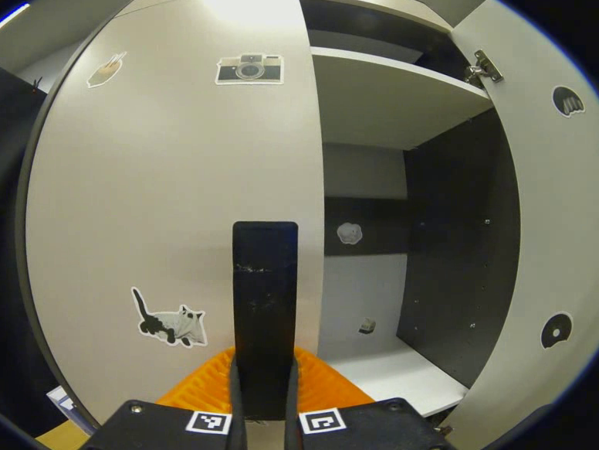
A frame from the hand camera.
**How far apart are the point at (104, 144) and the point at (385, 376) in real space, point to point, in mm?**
Roughly 507 mm.

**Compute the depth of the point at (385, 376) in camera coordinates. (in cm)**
Somewhere near 33.0 cm.

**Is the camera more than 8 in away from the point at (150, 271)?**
Nope.

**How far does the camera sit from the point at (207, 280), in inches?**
Somewhere near 5.5 in.

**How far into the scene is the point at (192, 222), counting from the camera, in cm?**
I'd say 14.1 cm.

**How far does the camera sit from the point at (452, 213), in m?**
Looks like 0.335 m.

